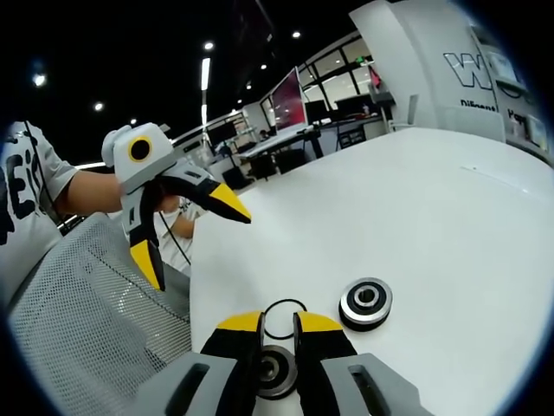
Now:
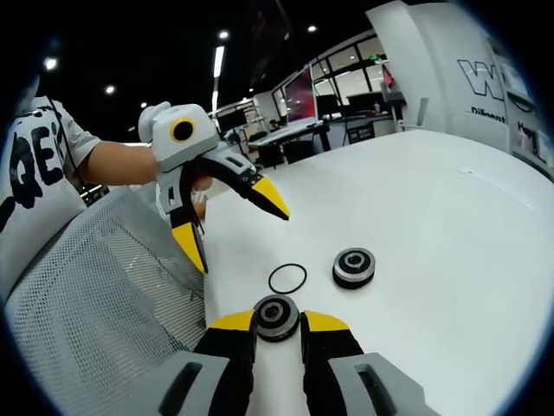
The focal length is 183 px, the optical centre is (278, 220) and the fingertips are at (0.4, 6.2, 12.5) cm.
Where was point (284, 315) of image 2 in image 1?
[282, 372]
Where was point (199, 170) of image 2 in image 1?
[163, 189]
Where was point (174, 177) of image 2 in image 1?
[136, 198]
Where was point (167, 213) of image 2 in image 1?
[127, 234]
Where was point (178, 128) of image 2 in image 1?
[135, 148]
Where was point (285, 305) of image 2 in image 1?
[281, 360]
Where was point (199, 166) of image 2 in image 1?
[163, 186]
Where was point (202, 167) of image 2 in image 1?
[165, 186]
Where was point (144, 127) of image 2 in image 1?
[106, 151]
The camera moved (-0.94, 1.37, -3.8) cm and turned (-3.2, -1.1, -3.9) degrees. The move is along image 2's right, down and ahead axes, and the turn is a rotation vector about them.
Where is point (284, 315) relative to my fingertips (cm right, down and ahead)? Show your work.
Same point in image 1: (282, 372)
Lens distortion: too large to triangulate
Depth ~ 13.7 cm
Right of the camera ~ 0.5 cm
Down from the camera ~ 7.9 cm
From the fingertips = (right, down, depth) - fingertips = (0.5, 7.9, 13.7) - (0.4, 6.2, 12.5) = (0.1, 1.7, 1.2) cm
Would the fingertips close on that exact spot? maybe
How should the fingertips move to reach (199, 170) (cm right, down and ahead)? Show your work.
Same point in image 1: (163, 189)
Lens distortion: too large to triangulate
Depth ~ 21.2 cm
Right of the camera ~ -10.1 cm
Down from the camera ~ -6.4 cm
From the fingertips = (right, down, depth) - fingertips = (-10.1, -6.4, 21.2) - (0.4, 6.2, 12.5) = (-10.5, -12.6, 8.7) cm
Would the fingertips close on that exact spot? no
